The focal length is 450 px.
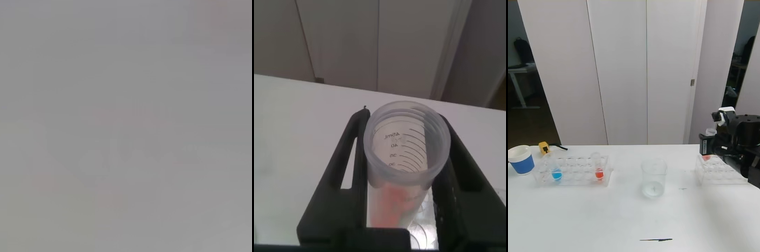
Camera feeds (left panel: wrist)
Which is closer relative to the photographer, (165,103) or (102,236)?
(102,236)

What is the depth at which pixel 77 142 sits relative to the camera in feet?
0.981

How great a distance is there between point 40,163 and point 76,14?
0.183m

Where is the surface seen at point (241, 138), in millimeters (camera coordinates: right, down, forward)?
(76, 8, 305)

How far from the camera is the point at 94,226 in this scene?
10.01 inches

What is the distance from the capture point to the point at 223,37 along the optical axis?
0.390m

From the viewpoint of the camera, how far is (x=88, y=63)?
0.360m

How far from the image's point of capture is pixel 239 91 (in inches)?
13.33

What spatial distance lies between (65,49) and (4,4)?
0.101 meters

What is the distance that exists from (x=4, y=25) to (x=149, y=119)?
0.177 meters

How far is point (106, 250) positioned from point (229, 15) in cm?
26.1

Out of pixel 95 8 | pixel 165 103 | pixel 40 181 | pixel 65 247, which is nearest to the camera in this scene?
pixel 65 247

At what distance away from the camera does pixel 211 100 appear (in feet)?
1.088

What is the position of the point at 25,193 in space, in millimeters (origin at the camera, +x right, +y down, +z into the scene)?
(-61, 40, 268)

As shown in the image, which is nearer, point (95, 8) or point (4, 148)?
point (4, 148)

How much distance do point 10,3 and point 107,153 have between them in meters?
0.221

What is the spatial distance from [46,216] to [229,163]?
0.119 meters

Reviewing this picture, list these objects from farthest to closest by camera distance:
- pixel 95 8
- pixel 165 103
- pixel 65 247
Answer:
pixel 95 8
pixel 165 103
pixel 65 247

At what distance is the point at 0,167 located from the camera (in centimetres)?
28.2

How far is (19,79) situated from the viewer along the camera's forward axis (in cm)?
34.5

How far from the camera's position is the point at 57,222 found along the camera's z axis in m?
0.255

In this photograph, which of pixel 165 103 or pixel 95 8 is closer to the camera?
pixel 165 103

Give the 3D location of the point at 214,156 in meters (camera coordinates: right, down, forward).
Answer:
(0.056, 0.019, 0.293)
